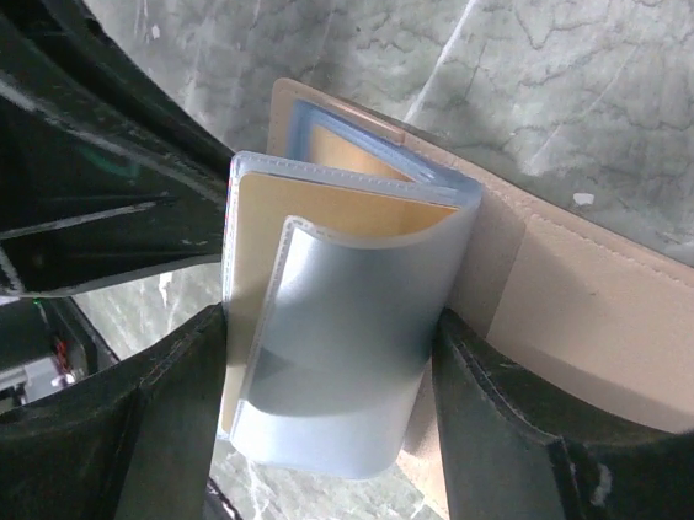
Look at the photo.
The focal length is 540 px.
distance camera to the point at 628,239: 0.11 meters.
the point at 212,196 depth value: 0.16 meters.
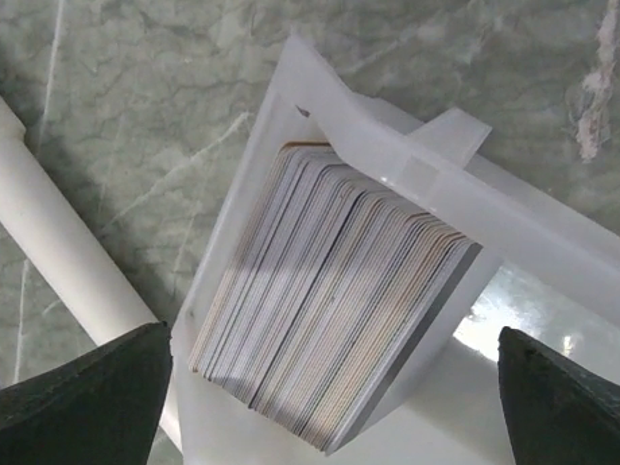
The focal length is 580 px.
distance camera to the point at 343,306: 0.17 meters.
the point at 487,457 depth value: 0.21 meters.
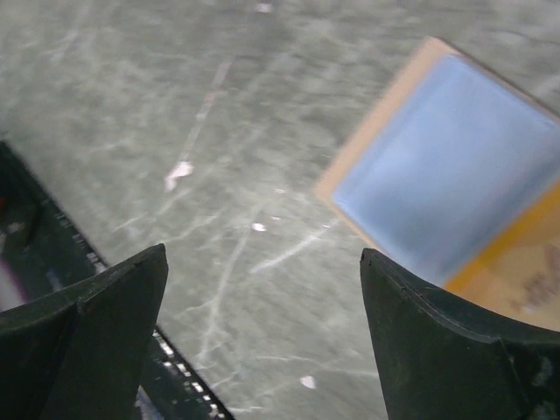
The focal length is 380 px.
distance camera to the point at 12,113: 0.42 meters.
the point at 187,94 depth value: 0.28 meters.
